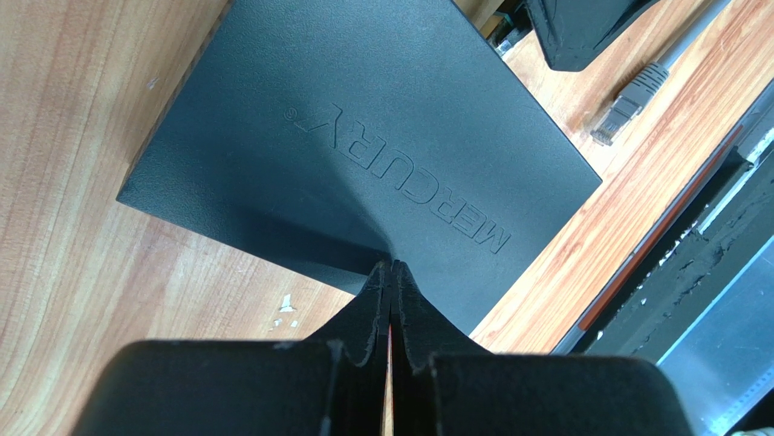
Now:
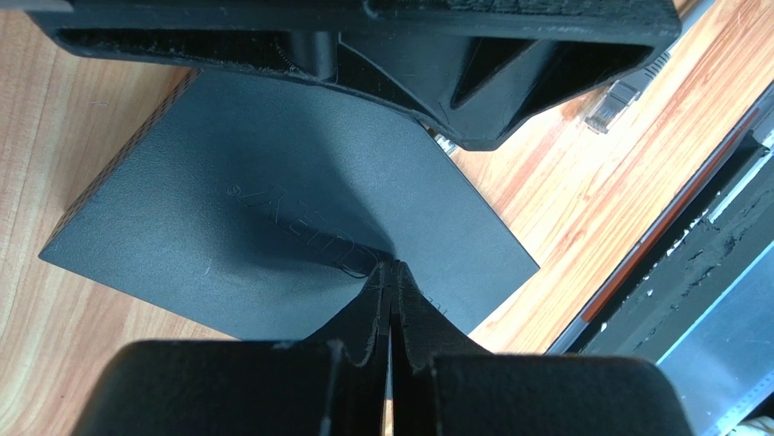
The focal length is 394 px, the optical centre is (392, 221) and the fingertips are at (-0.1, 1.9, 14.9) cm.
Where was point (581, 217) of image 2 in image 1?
[578, 229]
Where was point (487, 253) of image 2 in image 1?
[484, 258]
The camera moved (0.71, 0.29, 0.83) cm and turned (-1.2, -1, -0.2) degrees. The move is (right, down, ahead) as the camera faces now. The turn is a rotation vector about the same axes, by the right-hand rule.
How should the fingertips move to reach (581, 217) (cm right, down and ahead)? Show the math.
Match in image 1: (578, 229)
Lens distortion: small
Without the rotation = (578, 229) rotated by (1.2, 1, 0.2) degrees = (586, 221)
Shift in x = 586 - 581 = 5 px, too small to triangulate
Estimated depth: about 22.0 cm
Right of the camera = (x - centre x) * depth / focal length = (581 - 392) * 22.0 / 394 = 10.6 cm
Down from the camera = (y - centre y) * depth / focal length = (217 - 221) * 22.0 / 394 = -0.2 cm
Offset = (right, down, depth) - fingertips = (10.6, -0.2, 22.0) - (-0.1, 1.9, 14.9) = (10.7, -2.1, 7.1) cm
Is that point where the fingertips would close? no
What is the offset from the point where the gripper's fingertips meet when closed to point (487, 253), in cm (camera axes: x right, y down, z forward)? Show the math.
Match in image 1: (484, 258)
Lens distortion: small
Without the rotation = (484, 258) rotated by (1.2, 1, 0.2) degrees = (491, 250)
Shift in x = 491 - 487 = 4 px, too small to triangulate
Estimated depth: about 16.8 cm
Right of the camera = (x - centre x) * depth / focal length = (487 - 392) * 16.8 / 394 = 4.1 cm
Down from the camera = (y - centre y) * depth / focal length = (253 - 221) * 16.8 / 394 = 1.4 cm
Offset = (right, down, depth) - fingertips = (4.1, 1.4, 16.8) - (-0.1, 1.9, 14.9) = (4.2, -0.5, 1.9) cm
Is that point where the fingertips would close? no
